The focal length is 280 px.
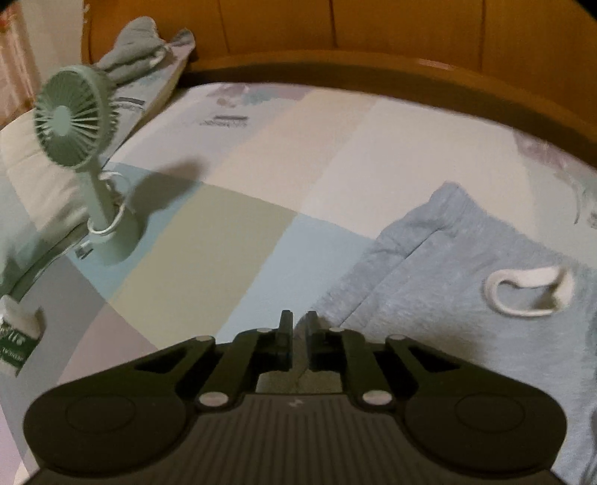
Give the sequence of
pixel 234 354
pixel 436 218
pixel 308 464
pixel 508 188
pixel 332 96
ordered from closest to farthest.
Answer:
pixel 308 464, pixel 234 354, pixel 436 218, pixel 508 188, pixel 332 96

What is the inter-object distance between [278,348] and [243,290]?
115mm

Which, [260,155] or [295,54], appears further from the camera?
[295,54]

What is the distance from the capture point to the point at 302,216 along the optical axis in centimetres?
25.2

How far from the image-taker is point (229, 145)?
13.81 inches

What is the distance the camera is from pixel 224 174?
0.311 m

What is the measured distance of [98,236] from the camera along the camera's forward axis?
0.781 feet

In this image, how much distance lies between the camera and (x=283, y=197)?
0.272 m

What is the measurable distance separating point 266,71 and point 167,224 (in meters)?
0.383

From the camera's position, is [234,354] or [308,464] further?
[234,354]

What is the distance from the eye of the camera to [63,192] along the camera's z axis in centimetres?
27.1

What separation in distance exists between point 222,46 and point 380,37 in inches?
13.23

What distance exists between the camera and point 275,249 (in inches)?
9.21

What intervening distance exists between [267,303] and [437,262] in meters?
0.126

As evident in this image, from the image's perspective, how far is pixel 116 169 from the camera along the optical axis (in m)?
0.380

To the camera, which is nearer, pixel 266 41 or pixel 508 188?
pixel 508 188

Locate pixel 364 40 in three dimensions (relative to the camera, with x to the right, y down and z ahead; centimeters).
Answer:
(11.5, -35.1, 35.8)

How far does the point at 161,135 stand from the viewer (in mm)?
418

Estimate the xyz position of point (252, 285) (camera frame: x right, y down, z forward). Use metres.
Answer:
(-0.033, 0.027, 0.215)

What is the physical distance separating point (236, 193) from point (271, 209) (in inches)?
1.97

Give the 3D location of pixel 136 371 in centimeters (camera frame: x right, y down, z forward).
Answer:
(-4.3, 3.3, 6.2)

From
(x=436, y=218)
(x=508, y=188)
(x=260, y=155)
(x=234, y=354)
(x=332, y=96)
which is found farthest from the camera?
(x=332, y=96)

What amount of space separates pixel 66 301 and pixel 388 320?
1.046 feet
